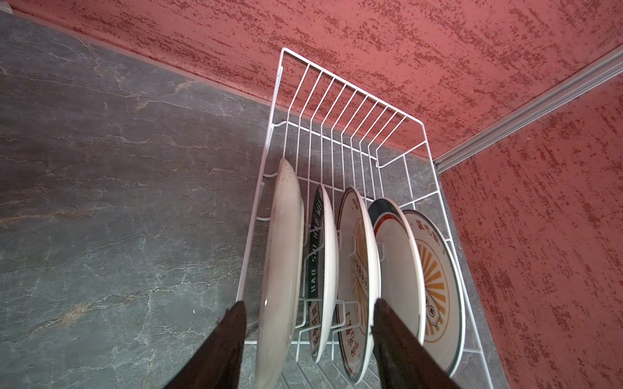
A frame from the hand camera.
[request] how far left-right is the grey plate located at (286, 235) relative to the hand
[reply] left: 1.6 cm
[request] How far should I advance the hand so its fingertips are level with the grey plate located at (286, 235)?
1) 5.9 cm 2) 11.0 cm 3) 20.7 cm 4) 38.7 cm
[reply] 1
